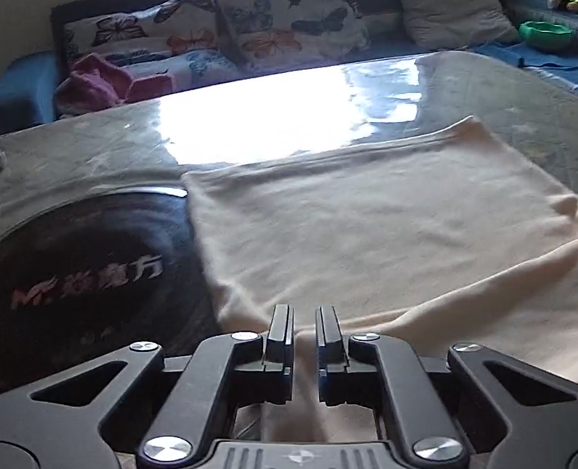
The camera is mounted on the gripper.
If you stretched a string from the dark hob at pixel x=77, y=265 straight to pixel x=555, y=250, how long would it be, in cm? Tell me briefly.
Close to 32.2 centimeters.

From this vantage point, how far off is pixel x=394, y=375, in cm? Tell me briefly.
9.3 centimeters from the camera.

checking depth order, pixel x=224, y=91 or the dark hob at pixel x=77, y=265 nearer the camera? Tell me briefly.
Pretty sure it's the dark hob at pixel x=77, y=265.

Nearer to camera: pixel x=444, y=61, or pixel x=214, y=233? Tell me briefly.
It's pixel x=214, y=233.

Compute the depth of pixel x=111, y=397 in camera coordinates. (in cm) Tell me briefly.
Somewhere near 7.5 centimeters.

